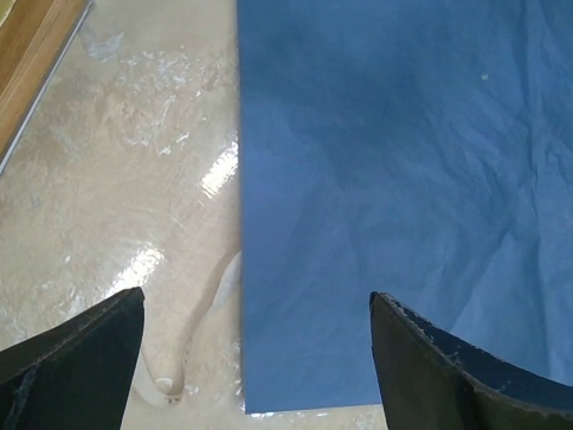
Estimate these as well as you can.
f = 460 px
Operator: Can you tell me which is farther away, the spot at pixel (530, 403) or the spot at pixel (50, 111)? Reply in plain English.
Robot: Between the spot at pixel (530, 403) and the spot at pixel (50, 111), the object deeper in the scene is the spot at pixel (50, 111).
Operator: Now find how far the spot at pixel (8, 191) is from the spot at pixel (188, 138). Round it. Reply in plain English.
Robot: distance from the spot at pixel (188, 138) to the spot at pixel (8, 191) is roughly 15 cm
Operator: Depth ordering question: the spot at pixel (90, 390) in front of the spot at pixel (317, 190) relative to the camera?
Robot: yep
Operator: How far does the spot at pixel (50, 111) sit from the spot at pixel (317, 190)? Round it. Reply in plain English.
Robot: The estimated distance from the spot at pixel (50, 111) to the spot at pixel (317, 190) is 22 cm.
